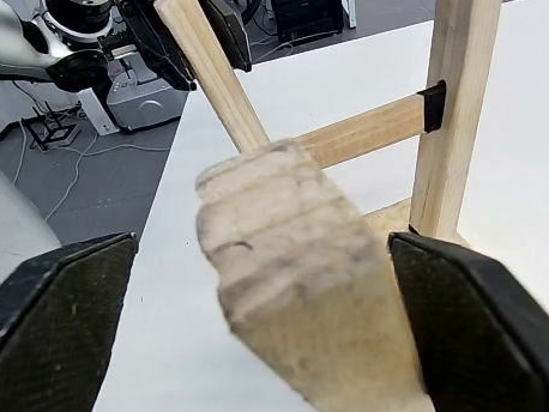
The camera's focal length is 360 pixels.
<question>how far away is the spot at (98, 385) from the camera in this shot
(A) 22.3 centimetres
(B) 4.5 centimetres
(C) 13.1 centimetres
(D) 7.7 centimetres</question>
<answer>(D)</answer>
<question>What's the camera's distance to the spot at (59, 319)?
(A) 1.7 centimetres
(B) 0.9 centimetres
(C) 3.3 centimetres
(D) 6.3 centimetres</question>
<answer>(D)</answer>
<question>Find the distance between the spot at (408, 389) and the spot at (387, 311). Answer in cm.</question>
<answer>2.1 centimetres</answer>
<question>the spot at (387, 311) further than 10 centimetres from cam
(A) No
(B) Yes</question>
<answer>(A)</answer>
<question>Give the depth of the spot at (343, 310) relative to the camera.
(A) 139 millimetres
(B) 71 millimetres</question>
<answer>(B)</answer>
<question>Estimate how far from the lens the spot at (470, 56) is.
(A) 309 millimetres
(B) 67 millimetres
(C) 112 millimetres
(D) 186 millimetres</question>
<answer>(D)</answer>
